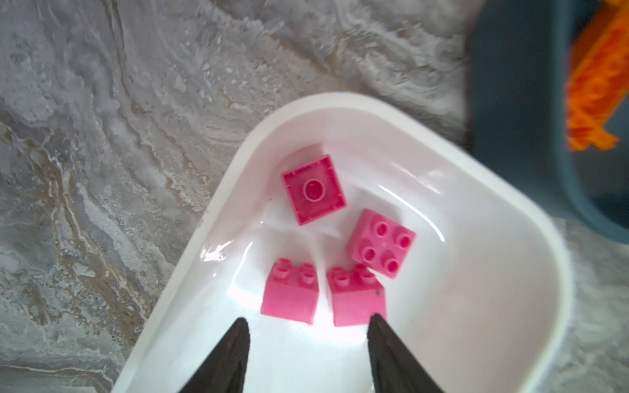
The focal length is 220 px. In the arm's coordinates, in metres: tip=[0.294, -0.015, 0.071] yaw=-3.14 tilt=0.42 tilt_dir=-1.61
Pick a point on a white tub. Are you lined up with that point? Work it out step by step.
White tub: at (479, 295)
Spot straight below the gripper: (304, 294)
Error right in the picture ≈ 0.108 m
Error up in the picture ≈ -0.005 m
Picture right, in the arm's axes = (cos(yaw), sin(yaw)) = (cos(-3.14), sin(-3.14)) = (-1.000, -0.002)
Picture up, in the arm's axes = (-sin(yaw), cos(yaw)) = (0.002, -1.000)
Move = error right * picture right + error up * picture up = 0.108 * (-1.000, -0.002) + (-0.005) * (0.002, -1.000) = (-0.108, 0.005) m
Target = tip + move = (0.294, -0.015) + (-0.108, 0.005) = (0.186, -0.010) m
Distance to move = sqrt((-0.108)^2 + 0.005^2) = 0.108 m
Lined up (within 0.02 m)? 0.108 >= 0.02, so no
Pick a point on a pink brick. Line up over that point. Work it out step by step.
Pink brick: at (381, 240)
Spot straight below the gripper: (304, 294)
Error right in the picture ≈ 0.048 m
Error up in the picture ≈ 0.026 m
Picture right, in the arm's axes = (cos(yaw), sin(yaw)) = (cos(-3.14), sin(-3.14)) = (-1.000, -0.002)
Picture up, in the arm's axes = (-sin(yaw), cos(yaw)) = (0.002, -1.000)
Move = error right * picture right + error up * picture up = 0.048 * (-1.000, -0.002) + 0.026 * (0.002, -1.000) = (-0.048, -0.026) m
Target = tip + move = (0.294, -0.015) + (-0.048, -0.026) = (0.246, -0.041) m
Distance to move = sqrt((-0.048)^2 + (-0.026)^2) = 0.055 m
Lined up already (within 0.02 m)? 0.055 >= 0.02, so no
